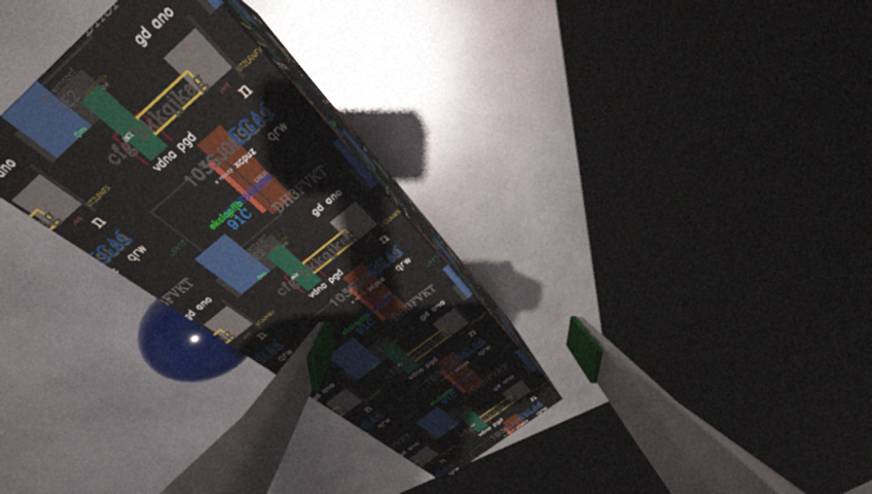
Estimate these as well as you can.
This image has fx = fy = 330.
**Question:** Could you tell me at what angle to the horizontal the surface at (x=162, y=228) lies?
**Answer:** About 0°.

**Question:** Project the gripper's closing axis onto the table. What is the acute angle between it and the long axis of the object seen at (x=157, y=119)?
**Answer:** About 54°.

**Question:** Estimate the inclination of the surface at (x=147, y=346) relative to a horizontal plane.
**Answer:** About 37°.

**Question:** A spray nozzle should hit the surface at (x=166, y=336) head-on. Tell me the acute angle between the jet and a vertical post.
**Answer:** About 34°.

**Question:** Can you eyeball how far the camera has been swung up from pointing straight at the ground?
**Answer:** About 27°.

